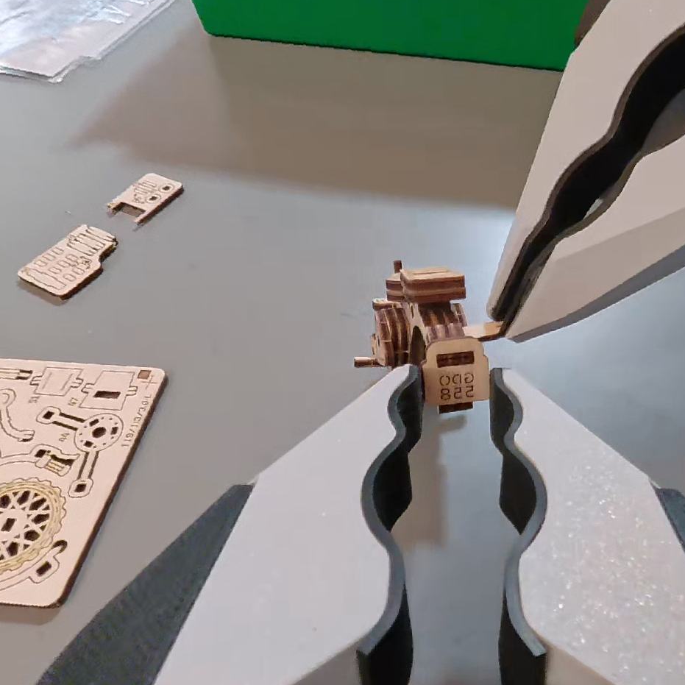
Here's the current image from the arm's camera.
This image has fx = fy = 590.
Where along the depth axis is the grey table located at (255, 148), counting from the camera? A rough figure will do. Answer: Approximately 343 millimetres.
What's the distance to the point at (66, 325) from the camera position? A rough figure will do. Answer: Somewhere near 273 millimetres.
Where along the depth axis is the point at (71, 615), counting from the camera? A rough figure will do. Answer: Somewhere near 187 millimetres.
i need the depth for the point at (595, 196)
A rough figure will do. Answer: 143 millimetres, roughly.
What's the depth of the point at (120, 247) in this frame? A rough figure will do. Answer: Somewhere near 303 millimetres.
